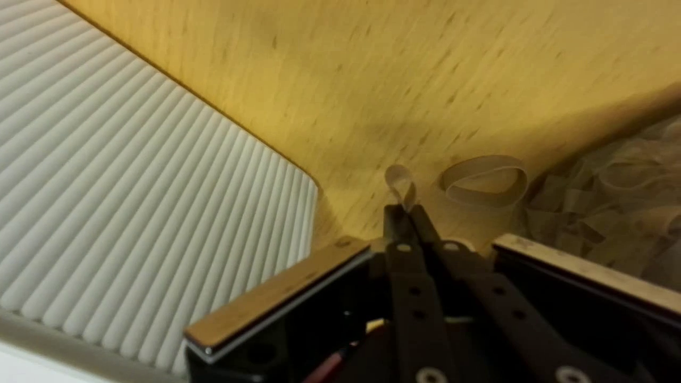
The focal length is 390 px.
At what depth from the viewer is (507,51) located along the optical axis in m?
0.20

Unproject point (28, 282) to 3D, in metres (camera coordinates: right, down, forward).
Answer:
(-0.099, 0.029, 0.125)

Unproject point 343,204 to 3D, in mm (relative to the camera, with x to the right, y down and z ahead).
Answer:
(3, 9, 277)

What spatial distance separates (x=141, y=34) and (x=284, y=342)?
0.20 meters

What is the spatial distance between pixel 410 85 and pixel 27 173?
0.18 metres

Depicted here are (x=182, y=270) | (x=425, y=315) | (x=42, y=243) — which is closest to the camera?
(x=425, y=315)

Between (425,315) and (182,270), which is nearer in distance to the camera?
(425,315)

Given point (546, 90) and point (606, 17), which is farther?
point (546, 90)

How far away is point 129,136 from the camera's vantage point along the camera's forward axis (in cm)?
18.4

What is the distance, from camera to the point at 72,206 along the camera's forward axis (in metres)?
0.15

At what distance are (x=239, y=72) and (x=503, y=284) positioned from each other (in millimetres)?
184

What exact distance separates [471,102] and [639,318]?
14.6 cm

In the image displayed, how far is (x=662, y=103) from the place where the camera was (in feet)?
0.67

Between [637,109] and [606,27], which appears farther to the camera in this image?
[637,109]

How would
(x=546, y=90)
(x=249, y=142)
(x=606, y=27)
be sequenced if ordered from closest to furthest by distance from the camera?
1. (x=606, y=27)
2. (x=546, y=90)
3. (x=249, y=142)

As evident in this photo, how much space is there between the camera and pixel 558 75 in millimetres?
200

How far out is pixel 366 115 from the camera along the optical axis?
0.23 m

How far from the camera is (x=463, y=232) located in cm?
28.0

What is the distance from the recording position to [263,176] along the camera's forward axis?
0.761 feet

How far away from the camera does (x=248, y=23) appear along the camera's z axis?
0.670 ft

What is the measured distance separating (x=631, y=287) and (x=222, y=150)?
19.2 centimetres

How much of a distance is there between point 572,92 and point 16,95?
0.848ft

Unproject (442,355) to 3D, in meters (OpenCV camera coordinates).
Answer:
(0.019, 0.031, 0.073)
